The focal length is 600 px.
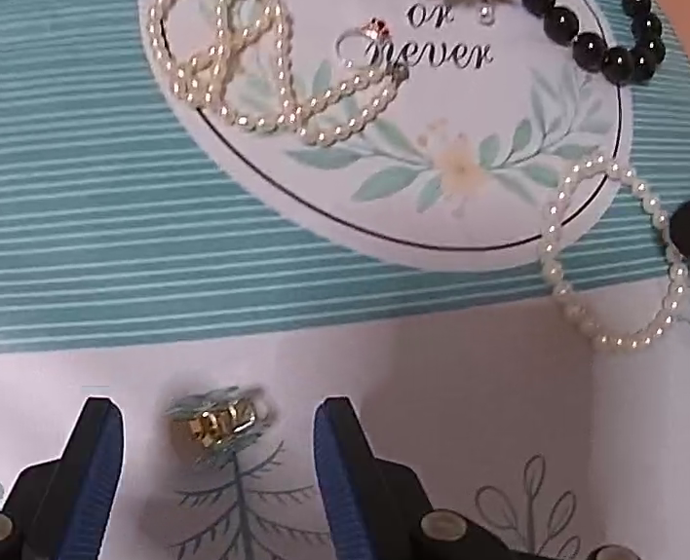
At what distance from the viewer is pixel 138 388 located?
0.15m

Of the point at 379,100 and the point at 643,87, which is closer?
the point at 379,100

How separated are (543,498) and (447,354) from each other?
57 mm

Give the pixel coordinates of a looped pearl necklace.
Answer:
[247, 57]

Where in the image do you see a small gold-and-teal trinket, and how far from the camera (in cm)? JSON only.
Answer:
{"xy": [217, 423], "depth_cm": 14.5}

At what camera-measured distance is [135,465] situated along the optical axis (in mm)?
146

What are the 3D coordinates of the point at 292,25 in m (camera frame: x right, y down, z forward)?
(-0.016, -0.089, 0.197)

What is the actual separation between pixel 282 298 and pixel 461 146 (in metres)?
0.08

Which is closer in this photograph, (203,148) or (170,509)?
(170,509)

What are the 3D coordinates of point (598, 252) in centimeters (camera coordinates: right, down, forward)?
(9.4, -0.9, 20.5)

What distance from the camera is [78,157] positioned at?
0.539 ft

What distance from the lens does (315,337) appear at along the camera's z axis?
0.553 ft

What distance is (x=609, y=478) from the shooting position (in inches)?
7.18

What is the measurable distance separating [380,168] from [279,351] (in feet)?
0.22

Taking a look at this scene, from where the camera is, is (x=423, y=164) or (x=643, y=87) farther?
(x=643, y=87)

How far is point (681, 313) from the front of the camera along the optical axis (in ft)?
0.69

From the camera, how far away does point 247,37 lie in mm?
188

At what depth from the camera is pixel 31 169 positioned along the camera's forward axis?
6.27 inches
